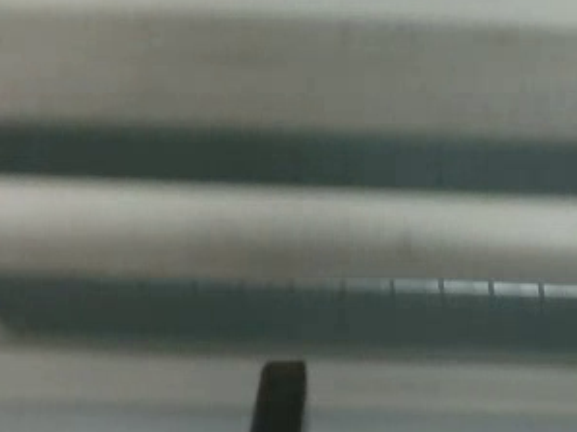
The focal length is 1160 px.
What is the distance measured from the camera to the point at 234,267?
0.931ft

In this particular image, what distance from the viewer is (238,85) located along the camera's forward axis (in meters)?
0.30

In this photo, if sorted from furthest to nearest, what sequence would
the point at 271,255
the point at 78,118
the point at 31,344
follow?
1. the point at 31,344
2. the point at 78,118
3. the point at 271,255

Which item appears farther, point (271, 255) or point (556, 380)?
point (556, 380)

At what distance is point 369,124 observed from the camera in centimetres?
31.2

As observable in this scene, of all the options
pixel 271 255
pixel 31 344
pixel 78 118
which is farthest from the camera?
pixel 31 344

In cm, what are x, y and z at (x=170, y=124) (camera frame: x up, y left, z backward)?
(2.5, 3.2, -31.8)

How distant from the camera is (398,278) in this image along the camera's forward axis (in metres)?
0.29

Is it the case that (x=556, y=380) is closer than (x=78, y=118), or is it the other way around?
(x=78, y=118)

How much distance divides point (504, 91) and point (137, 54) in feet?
0.31

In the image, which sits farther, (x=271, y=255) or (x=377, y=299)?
(x=377, y=299)

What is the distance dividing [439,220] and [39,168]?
139 mm

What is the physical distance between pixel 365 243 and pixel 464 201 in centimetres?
2.7

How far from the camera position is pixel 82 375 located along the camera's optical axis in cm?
52.1

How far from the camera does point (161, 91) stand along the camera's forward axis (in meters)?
0.31

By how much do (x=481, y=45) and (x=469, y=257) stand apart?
54 millimetres

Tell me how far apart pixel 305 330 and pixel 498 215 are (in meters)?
0.29

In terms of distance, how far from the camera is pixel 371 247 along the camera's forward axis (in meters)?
0.28

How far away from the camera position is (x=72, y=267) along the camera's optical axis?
11.34 inches

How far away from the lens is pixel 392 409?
1.805ft

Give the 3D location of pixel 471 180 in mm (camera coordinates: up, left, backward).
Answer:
(11, -57, -360)

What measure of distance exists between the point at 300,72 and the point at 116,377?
260mm

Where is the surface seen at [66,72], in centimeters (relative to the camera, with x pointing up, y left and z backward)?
(3.7, 5.7, -30.4)
